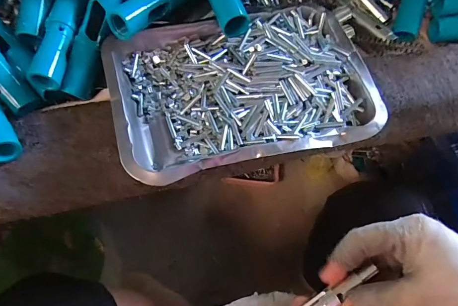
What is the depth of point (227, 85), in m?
0.321
